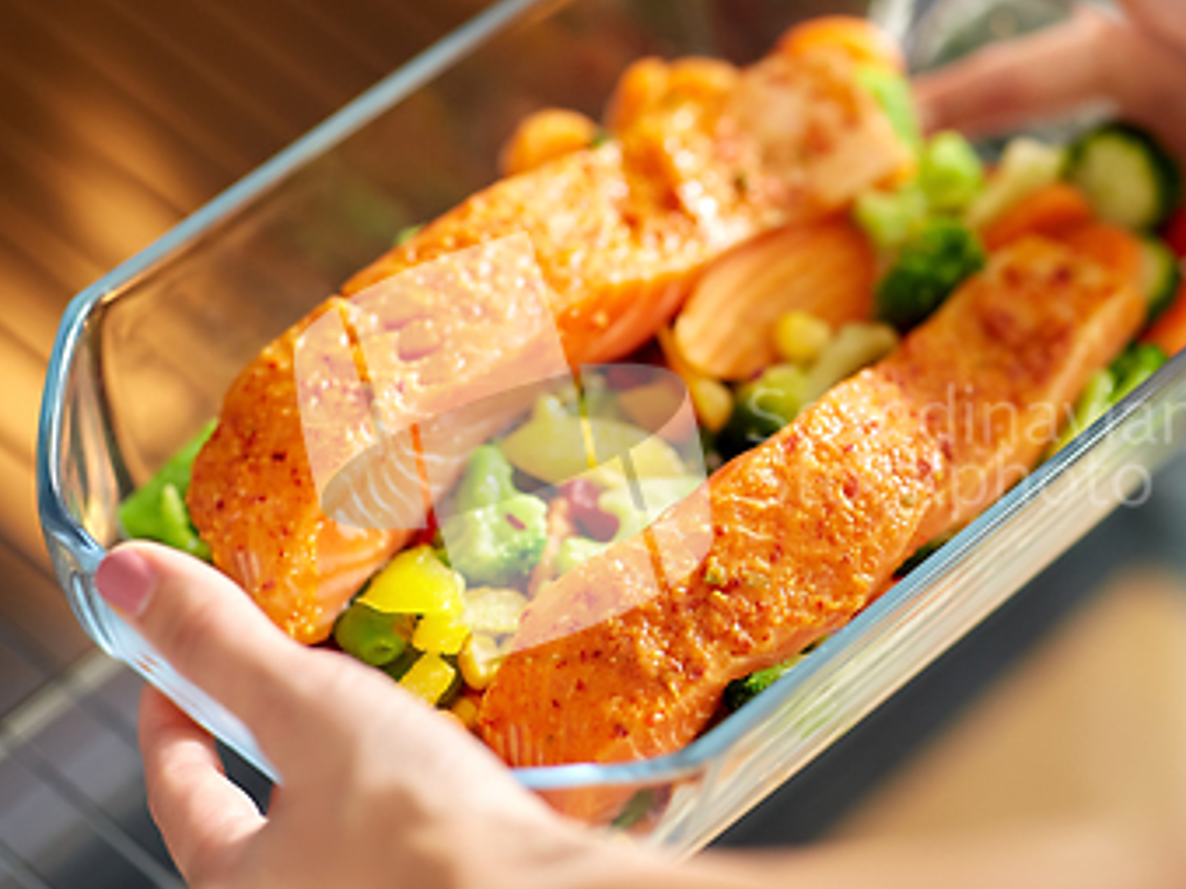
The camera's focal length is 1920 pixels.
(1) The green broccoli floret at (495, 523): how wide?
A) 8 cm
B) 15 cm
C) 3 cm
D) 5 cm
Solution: C)
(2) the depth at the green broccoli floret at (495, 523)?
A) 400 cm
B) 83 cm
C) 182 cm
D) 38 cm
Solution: D)
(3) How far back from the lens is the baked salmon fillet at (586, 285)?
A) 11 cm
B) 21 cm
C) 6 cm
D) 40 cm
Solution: D)
